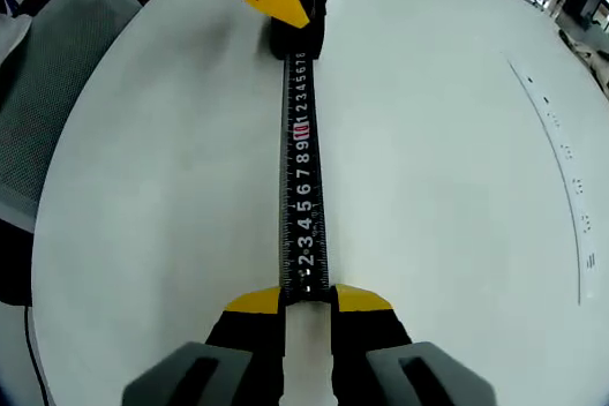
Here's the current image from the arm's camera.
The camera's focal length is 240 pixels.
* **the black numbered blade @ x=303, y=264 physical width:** 0.022 meters.
